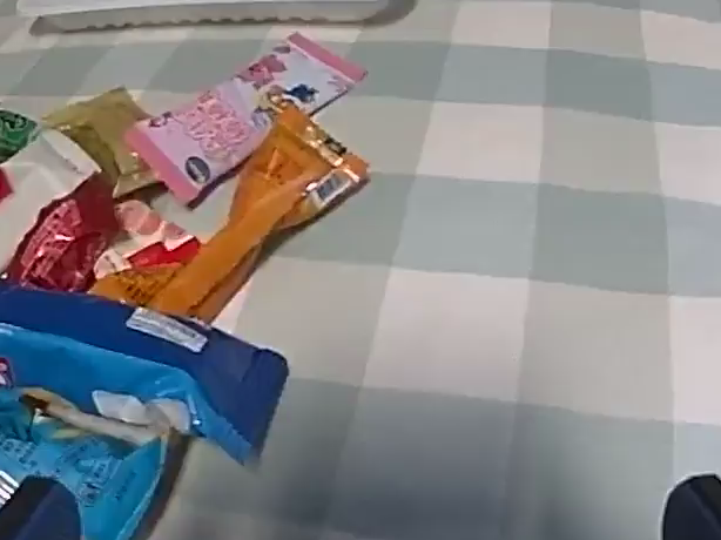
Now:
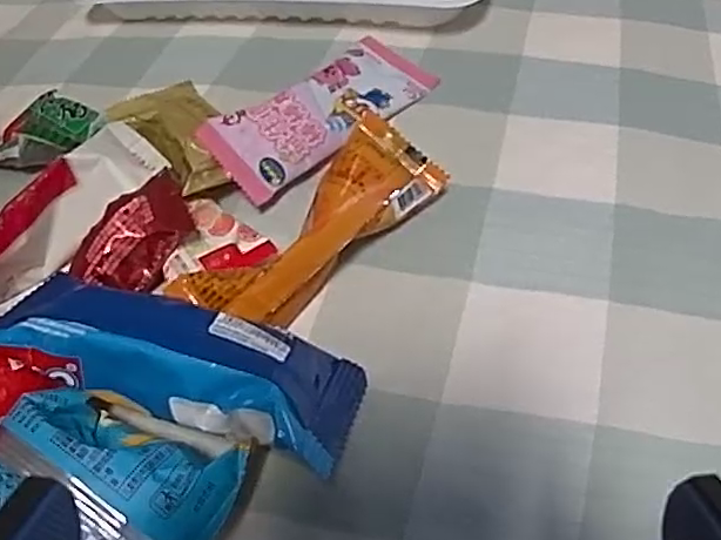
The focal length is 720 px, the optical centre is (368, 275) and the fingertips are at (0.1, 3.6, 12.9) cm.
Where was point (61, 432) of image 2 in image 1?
out of view
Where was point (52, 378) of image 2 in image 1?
out of view
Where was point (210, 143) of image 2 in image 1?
[139, 146]
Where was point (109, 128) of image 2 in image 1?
[44, 136]
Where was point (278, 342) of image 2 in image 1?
[195, 333]
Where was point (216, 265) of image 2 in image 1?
[143, 263]
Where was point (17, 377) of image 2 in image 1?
out of view
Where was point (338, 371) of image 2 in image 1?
[259, 360]
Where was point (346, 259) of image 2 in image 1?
[269, 251]
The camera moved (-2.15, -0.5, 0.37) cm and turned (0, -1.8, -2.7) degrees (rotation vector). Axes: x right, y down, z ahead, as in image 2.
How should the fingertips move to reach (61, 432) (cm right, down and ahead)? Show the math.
Same point in image 1: out of view, so can't triangulate
Depth by eye: about 20.1 cm
Right of the camera: about -9.3 cm
Down from the camera: about 4.8 cm
Offset = (right, down, depth) - fingertips = (-9.3, 4.8, 20.1) - (0.1, 3.6, 12.9) = (-9.4, 1.2, 7.2) cm
Is that point where the fingertips would close? no
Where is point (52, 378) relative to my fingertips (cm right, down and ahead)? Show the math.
Same point in image 1: out of view, so can't triangulate
Depth by eye: about 22.5 cm
Right of the camera: about -10.7 cm
Down from the camera: about 3.5 cm
Offset = (right, down, depth) - fingertips = (-10.7, 3.5, 22.5) - (0.1, 3.6, 12.9) = (-10.8, -0.1, 9.6) cm
Is that point where the fingertips would close? no
